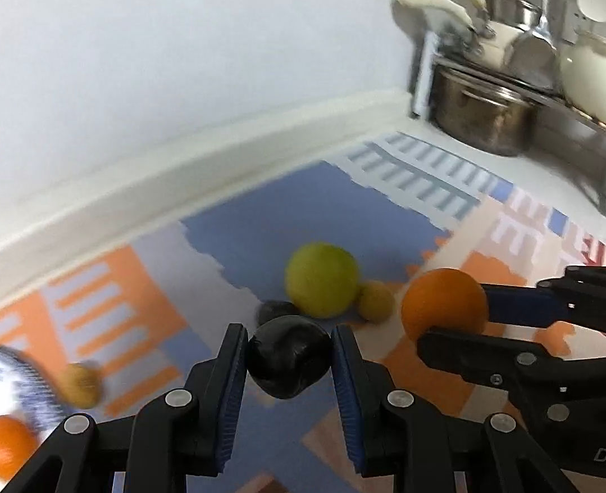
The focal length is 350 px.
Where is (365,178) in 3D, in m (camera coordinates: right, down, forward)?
(0.072, -0.077, 0.383)

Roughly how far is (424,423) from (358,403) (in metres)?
0.018

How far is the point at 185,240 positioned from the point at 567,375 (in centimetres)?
27.5

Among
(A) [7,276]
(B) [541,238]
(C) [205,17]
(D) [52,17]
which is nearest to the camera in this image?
(D) [52,17]

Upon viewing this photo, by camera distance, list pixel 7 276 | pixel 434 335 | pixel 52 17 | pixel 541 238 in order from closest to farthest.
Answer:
pixel 434 335 → pixel 52 17 → pixel 7 276 → pixel 541 238

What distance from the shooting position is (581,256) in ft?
1.009

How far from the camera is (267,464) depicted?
15.3cm

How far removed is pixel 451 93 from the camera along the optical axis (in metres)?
0.489

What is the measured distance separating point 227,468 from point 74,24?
306mm

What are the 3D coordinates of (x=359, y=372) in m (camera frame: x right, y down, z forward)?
(0.016, 0.035, 0.090)

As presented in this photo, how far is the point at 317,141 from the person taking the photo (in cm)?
42.8

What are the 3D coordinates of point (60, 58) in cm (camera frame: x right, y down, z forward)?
(-17.6, -13.9, 17.9)

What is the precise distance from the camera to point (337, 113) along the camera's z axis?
1.419 feet

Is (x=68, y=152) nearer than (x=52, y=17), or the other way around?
(x=52, y=17)

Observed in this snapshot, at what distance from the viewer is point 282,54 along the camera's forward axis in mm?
334

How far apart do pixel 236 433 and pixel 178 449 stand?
0.116m

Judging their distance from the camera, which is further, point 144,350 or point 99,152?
point 99,152

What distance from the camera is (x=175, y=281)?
9.68 inches

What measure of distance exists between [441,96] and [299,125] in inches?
11.56

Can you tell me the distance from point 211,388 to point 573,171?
723 millimetres

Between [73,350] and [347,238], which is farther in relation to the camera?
[347,238]

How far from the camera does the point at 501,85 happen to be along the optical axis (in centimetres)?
42.9

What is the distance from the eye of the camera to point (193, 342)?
0.208m
